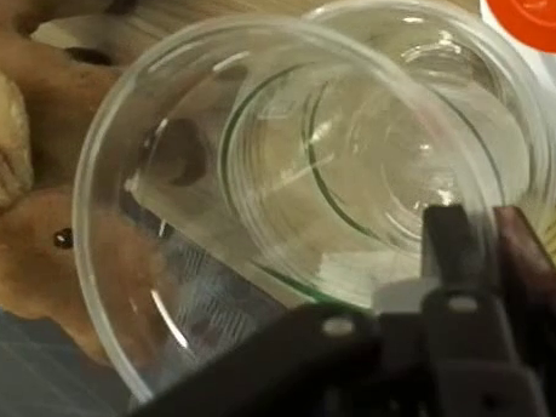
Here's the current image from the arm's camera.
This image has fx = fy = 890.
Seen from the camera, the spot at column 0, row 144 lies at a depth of 29.4cm.
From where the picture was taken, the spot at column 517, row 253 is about 14.9cm away.
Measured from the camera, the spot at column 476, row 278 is 13.9cm away.
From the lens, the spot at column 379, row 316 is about 13.4cm away.
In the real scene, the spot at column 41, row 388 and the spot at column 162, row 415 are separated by 247.5cm, point to point.
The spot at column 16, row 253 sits 29.4cm from the camera.
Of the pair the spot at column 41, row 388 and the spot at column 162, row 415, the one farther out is the spot at column 41, row 388.
